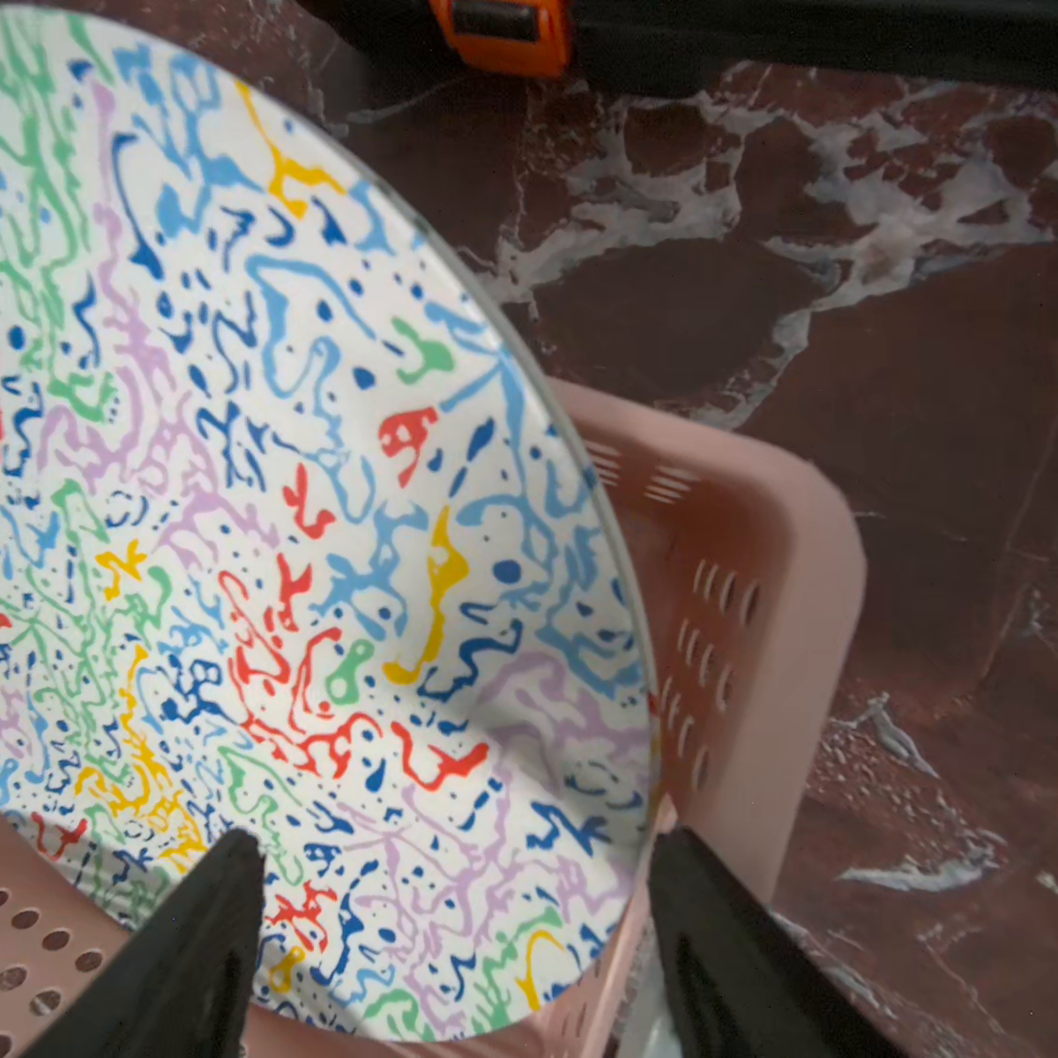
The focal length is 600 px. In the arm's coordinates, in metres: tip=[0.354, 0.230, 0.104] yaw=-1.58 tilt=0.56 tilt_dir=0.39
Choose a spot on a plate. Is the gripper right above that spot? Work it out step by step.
Plate: at (218, 523)
Spot straight below the gripper: (487, 796)
Gap right in the image ≈ -0.055 m
Gap up in the image ≈ 0.051 m
Image right, in the arm's axes = (cos(yaw), sin(yaw)) = (cos(-1.58), sin(-1.58)) = (-0.009, -1.000)
Image up, in the arm's axes = (-sin(yaw), cos(yaw)) = (1.000, -0.009)
Move = gap right · image right + gap up · image up = -0.055 · (-0.009, -1.000) + 0.051 · (1.000, -0.009) = (0.051, 0.055) m
Target = tip + move = (0.354, 0.230) + (0.051, 0.055) = (0.405, 0.285) m
Length of the move = √(0.051² + 0.055²) = 0.075 m
Lined up (within 0.02 m)? 0.075 ≥ 0.02, so no
